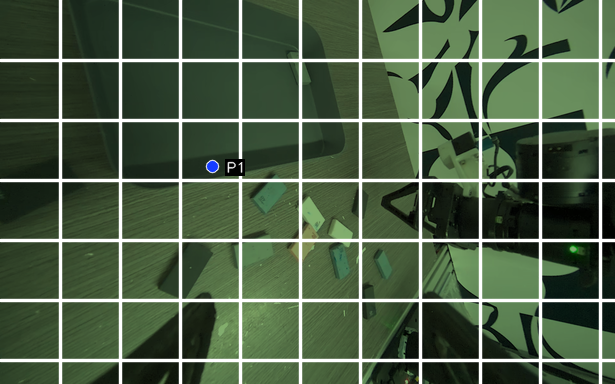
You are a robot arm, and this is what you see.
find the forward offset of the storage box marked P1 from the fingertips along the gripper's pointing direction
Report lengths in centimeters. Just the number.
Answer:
16.0
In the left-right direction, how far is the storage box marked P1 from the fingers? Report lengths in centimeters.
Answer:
left by 11.2
